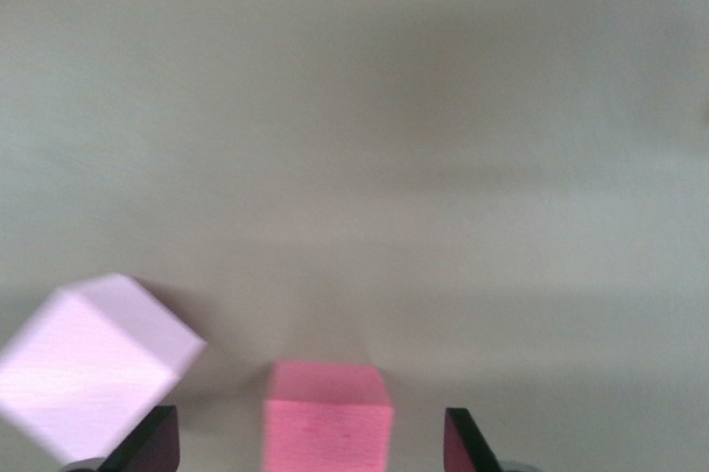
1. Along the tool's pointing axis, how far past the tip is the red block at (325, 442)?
3.8 centimeters
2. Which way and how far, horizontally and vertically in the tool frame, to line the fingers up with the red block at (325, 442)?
0.4 centimeters to the right, 2.3 centimeters down
